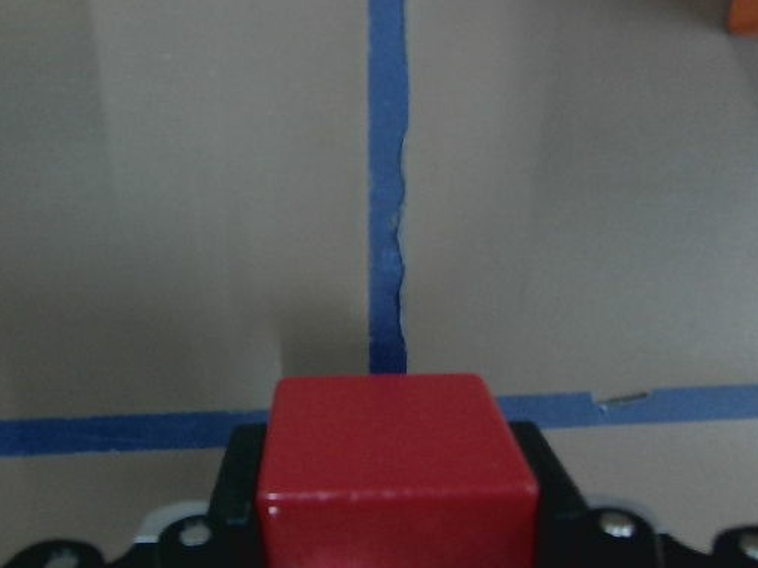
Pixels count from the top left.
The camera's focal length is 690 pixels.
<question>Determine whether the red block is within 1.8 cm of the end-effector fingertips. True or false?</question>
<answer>False</answer>
